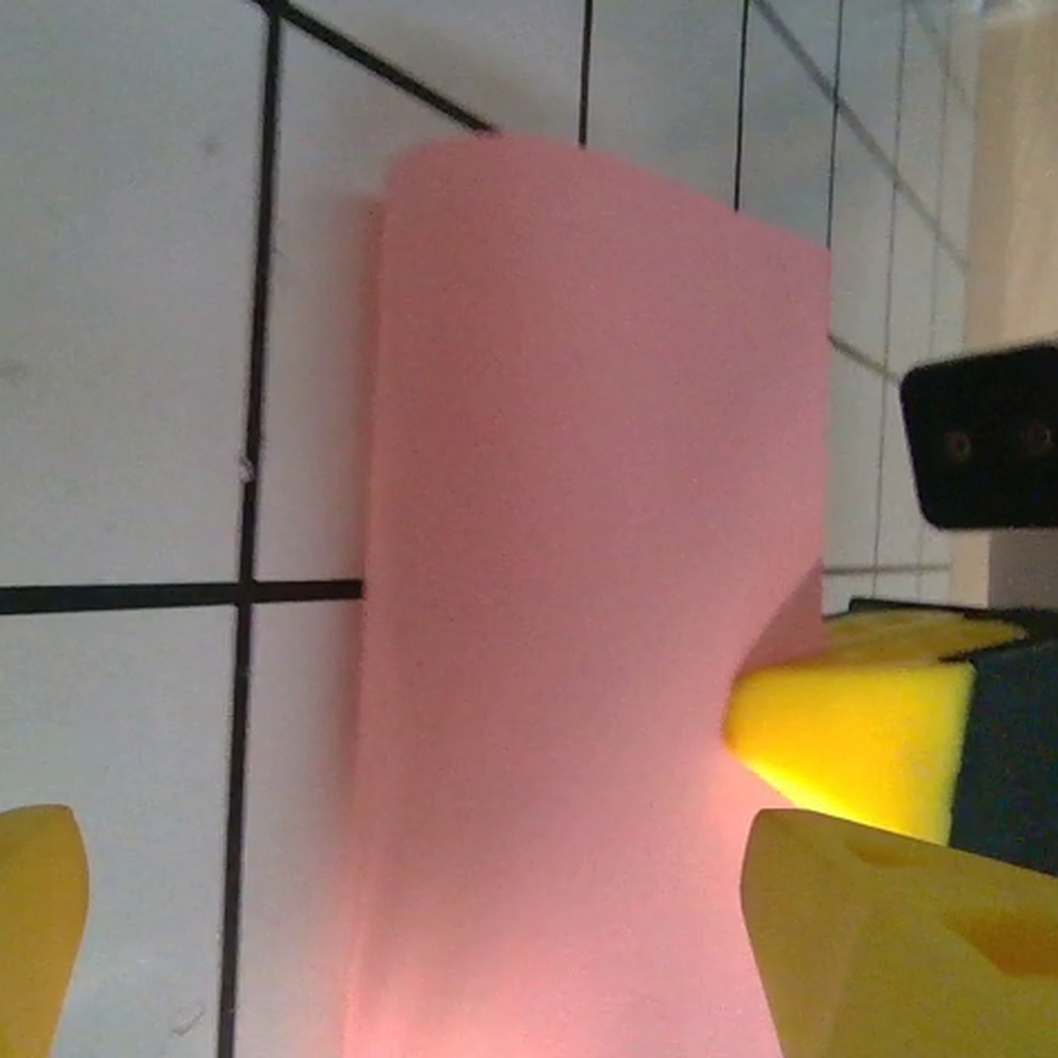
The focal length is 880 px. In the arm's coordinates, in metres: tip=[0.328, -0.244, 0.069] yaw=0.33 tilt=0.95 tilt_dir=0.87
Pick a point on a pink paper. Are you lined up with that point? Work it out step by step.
Pink paper: pixel (604, 373)
Going straight down, the gripper lands at: (111, 750)
Error right in the picture ≈ 0.073 m
Error up in the picture ≈ 0.059 m
Picture right, in the arm's axes = (cos(yaw), sin(yaw)) = (cos(0.33), sin(0.33)) = (0.946, 0.324)
Picture up, in the arm's axes = (-sin(yaw), cos(yaw)) = (-0.324, 0.946)
Move = error right * picture right + error up * picture up = 0.073 * (0.946, 0.324) + 0.059 * (-0.324, 0.946) = (0.050, 0.079) m
New position = tip + move = (0.328, -0.244) + (0.050, 0.079) = (0.378, -0.165) m
Length of the move = sqrt(0.050^2 + 0.079^2) = 0.093 m
Lined up (within 0.02 m)? 0.093 >= 0.02, so no
